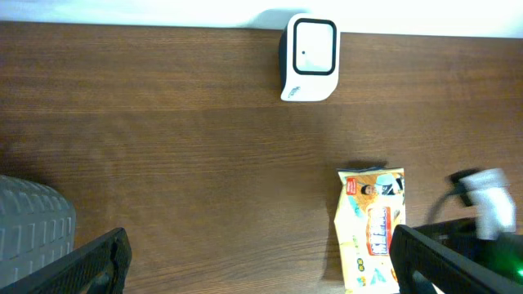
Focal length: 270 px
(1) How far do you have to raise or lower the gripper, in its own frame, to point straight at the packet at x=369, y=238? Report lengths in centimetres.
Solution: 26.1 down
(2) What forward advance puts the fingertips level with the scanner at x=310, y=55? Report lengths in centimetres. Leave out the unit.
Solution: 37.1
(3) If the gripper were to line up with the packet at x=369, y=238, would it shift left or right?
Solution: right
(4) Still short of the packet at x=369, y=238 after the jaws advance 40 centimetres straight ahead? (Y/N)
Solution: N
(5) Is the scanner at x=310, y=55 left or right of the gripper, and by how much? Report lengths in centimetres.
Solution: 7.4 to the right
